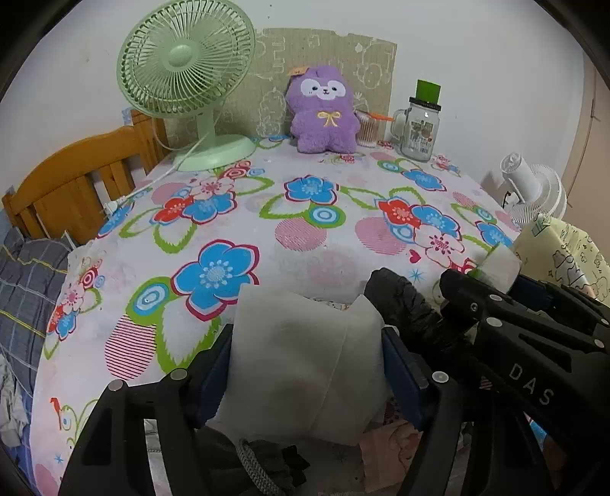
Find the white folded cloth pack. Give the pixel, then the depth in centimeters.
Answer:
(305, 362), 9.7 centimeters

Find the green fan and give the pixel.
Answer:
(187, 76)

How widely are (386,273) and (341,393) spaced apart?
0.09 metres

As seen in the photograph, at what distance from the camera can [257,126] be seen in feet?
1.59

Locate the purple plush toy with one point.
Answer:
[322, 111]

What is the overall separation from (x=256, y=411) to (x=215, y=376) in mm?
31

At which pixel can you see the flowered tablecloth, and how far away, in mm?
(305, 237), 240 mm

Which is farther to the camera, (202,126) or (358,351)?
(202,126)

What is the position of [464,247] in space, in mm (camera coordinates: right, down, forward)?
(193, -23, 242)

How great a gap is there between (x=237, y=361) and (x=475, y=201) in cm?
44.4

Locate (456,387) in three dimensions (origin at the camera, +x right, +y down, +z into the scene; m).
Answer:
(0.052, 0.042, 0.062)

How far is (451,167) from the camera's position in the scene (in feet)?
1.48

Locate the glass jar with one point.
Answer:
(417, 126)

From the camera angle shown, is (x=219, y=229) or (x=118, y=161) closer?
(x=219, y=229)

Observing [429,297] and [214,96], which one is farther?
[214,96]

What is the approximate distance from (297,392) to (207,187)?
315 millimetres

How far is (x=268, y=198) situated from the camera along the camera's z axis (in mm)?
292

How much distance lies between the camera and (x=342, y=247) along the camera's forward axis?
0.759 feet

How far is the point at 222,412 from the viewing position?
0.09 meters

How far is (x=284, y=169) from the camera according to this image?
0.36m

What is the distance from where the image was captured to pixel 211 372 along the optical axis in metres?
0.07

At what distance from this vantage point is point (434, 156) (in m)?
0.49
